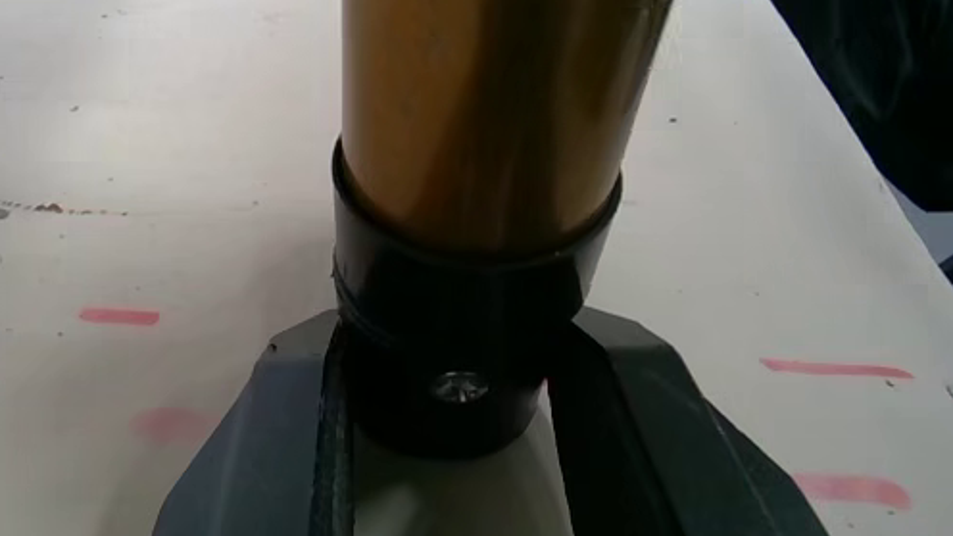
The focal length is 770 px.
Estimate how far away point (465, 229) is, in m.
0.07
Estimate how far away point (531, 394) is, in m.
0.09
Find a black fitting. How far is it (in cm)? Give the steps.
Position in the image: (458, 331)
Edges: (337, 294), (567, 324)
Apparent span = √((567 - 337)² + (324 - 294)²) = 232 px
Real span ≈ 2.5 cm
Distance = focal length × real span / apparent span = 770 × 2.5 / 232 = 8.3 cm
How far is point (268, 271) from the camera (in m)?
0.12
